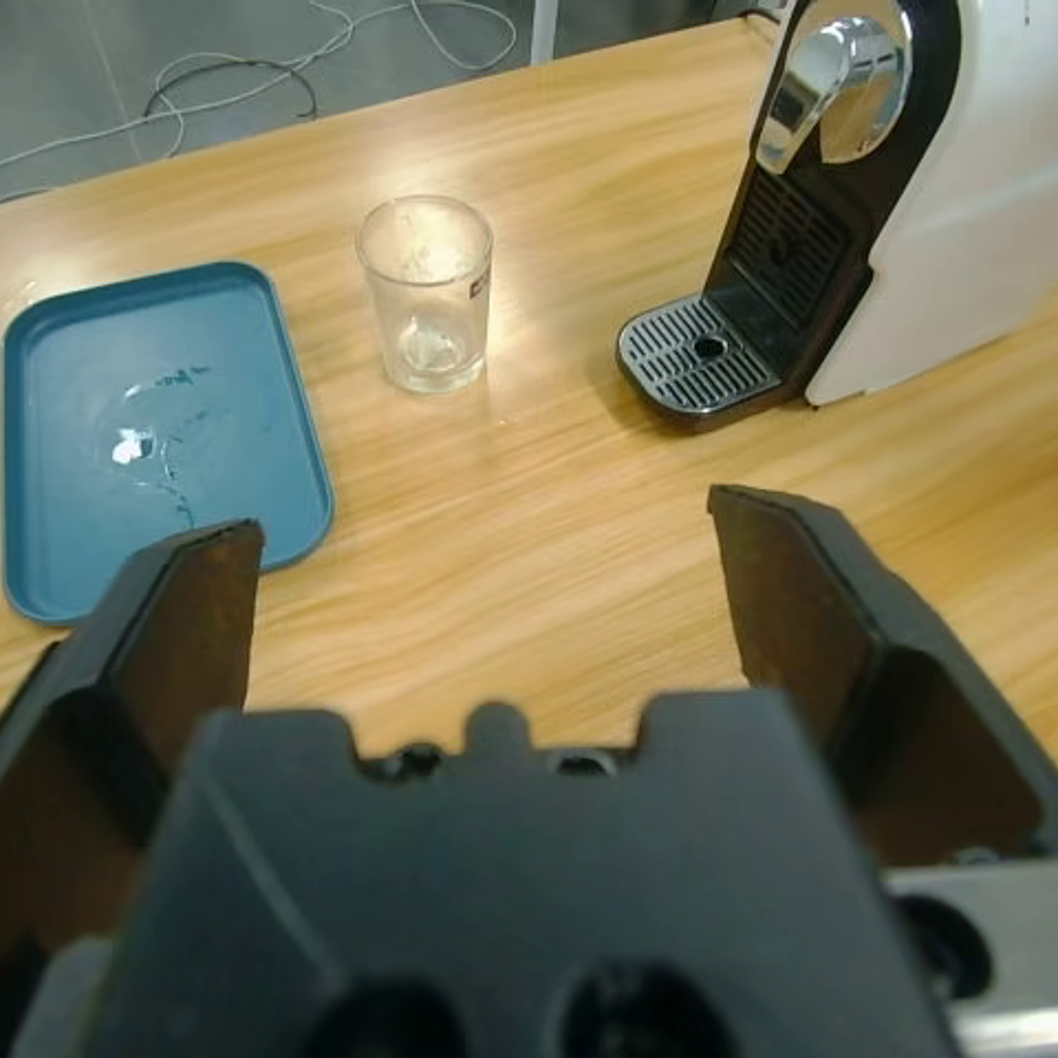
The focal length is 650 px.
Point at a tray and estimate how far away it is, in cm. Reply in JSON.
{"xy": [157, 433], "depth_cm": 38.9}
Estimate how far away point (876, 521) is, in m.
0.36
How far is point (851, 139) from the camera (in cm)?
26.8
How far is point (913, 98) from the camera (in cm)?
24.6
